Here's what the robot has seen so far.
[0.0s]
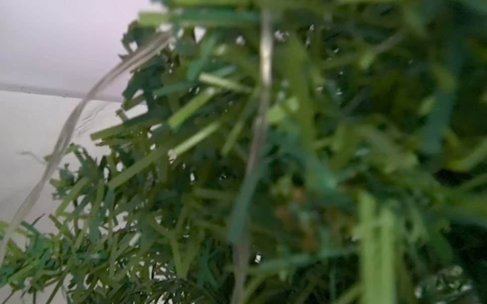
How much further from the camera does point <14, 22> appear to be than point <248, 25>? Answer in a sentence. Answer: The gap is 290 millimeters.
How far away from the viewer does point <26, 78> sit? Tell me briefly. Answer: 402 millimeters.
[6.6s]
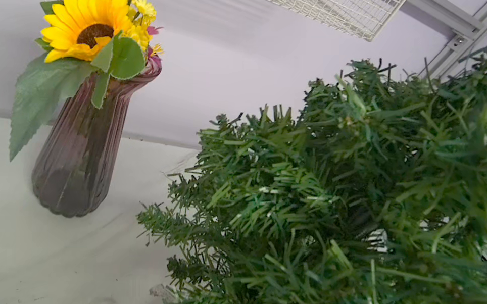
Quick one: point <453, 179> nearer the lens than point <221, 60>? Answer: Yes
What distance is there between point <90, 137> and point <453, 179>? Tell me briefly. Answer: Roughly 308 millimeters.
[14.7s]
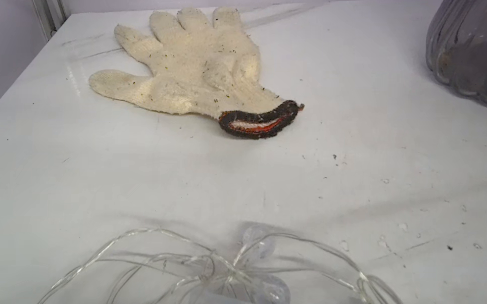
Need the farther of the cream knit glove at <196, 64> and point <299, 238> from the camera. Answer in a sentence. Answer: The cream knit glove at <196, 64> is further.
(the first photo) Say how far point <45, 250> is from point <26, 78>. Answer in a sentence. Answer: My estimate is 387 millimeters.
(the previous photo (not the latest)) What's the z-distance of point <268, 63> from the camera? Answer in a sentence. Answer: It's roughly 663 millimeters from the lens.
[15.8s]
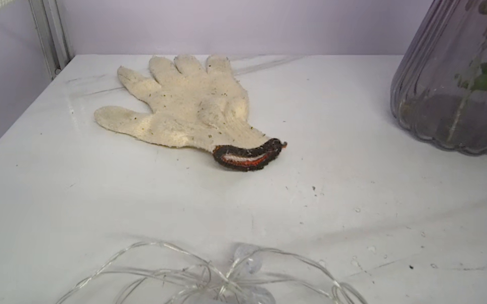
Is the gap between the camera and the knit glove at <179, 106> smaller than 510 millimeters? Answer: Yes
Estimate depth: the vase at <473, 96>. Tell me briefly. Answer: Close to 290 millimeters.
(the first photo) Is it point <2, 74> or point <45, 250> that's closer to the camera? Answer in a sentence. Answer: Point <45, 250> is closest.
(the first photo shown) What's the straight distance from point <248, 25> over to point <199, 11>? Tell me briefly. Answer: About 8 millimeters, straight-line.
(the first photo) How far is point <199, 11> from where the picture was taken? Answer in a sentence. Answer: I'd say 53 millimeters.
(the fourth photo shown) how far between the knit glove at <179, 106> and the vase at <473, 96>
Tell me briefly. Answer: ~228 millimeters
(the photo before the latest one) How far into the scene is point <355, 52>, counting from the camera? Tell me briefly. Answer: Maybe 330 millimeters.
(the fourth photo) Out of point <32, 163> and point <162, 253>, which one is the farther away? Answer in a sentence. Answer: Point <32, 163> sits farther back.
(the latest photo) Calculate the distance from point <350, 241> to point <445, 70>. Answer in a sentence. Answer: It comes to 143 millimeters.
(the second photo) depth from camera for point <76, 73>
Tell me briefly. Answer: Roughly 251 millimeters from the viewpoint.
